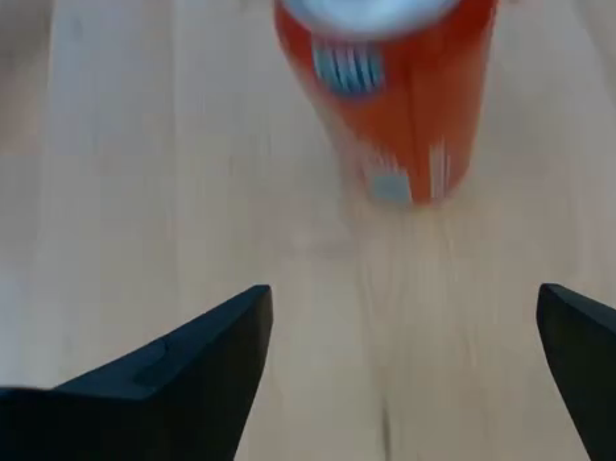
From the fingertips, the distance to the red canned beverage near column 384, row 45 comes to 2.6 inches.
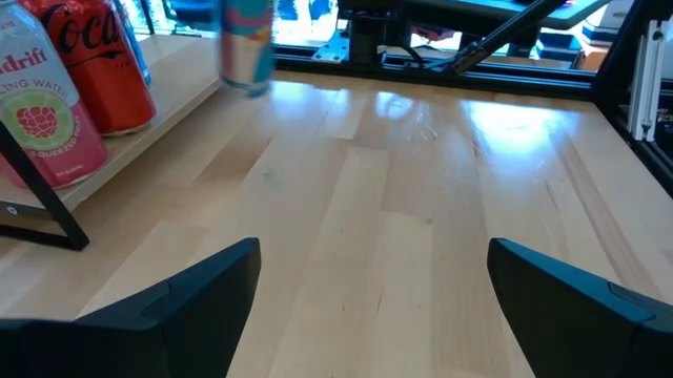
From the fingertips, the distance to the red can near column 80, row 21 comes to 10.9 inches.
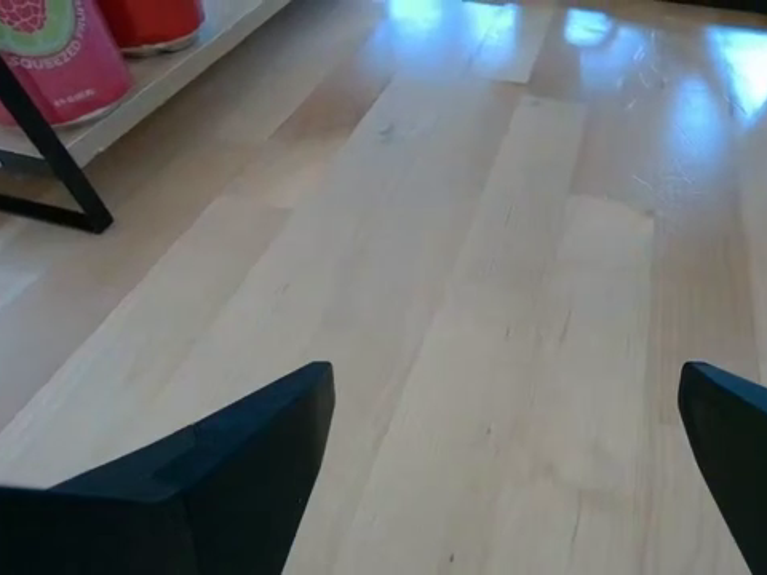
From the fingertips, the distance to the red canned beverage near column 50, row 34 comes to 9.5 inches.
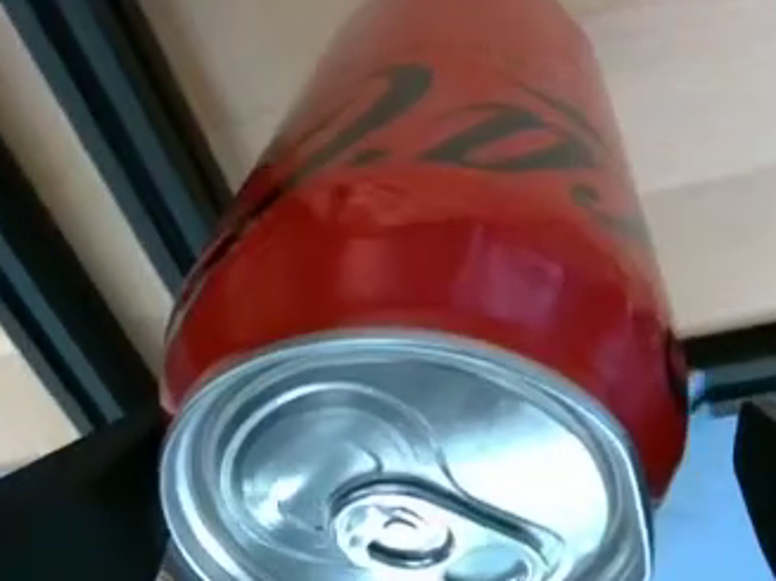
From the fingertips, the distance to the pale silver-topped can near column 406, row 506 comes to 1.0 inches.
